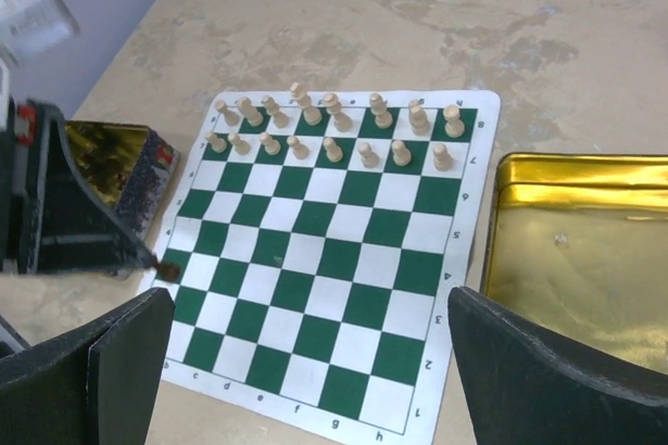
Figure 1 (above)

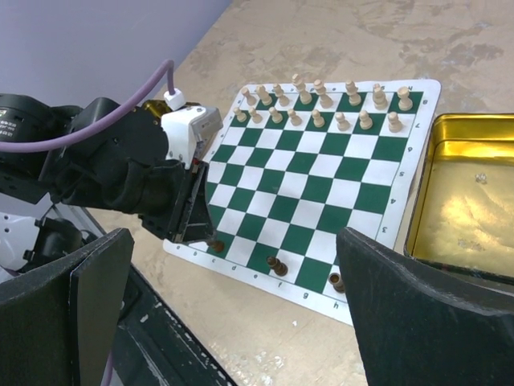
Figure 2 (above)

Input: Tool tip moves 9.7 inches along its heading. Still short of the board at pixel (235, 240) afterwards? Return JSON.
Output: {"answer": false}
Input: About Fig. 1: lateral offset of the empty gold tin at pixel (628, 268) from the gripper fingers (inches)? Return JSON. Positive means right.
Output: {"right_in": 9.1}
